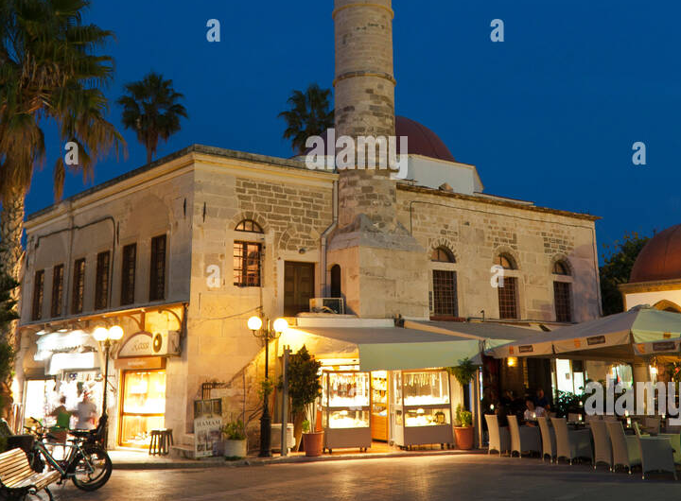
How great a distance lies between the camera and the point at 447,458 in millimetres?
16162

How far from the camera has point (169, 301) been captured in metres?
18.3

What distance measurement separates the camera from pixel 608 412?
21090mm

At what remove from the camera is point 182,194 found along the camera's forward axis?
18737 mm

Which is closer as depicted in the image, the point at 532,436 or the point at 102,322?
the point at 532,436

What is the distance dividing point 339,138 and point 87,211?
7.81 m

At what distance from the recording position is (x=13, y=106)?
14.3 m

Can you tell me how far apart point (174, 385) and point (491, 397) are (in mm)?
7669

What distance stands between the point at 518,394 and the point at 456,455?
5.63 meters

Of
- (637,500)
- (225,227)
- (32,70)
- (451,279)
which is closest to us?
(637,500)

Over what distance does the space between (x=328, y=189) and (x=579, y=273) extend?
402 inches

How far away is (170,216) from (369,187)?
527 centimetres

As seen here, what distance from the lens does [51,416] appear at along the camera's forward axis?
1879 centimetres

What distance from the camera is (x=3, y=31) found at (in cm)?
1478

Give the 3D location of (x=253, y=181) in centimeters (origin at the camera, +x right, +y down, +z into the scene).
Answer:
(-220, -174, 1934)

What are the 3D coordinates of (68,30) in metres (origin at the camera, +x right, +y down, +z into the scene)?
(-5.43, -4.40, 15.22)

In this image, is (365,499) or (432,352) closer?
(365,499)

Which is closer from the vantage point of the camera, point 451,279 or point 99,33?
point 99,33

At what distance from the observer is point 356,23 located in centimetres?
2105

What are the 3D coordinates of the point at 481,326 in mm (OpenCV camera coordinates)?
(3917, 2085, 21412)

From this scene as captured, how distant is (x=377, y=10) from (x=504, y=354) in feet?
33.7

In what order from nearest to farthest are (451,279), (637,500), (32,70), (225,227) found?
(637,500), (32,70), (225,227), (451,279)

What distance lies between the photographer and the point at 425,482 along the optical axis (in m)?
12.1
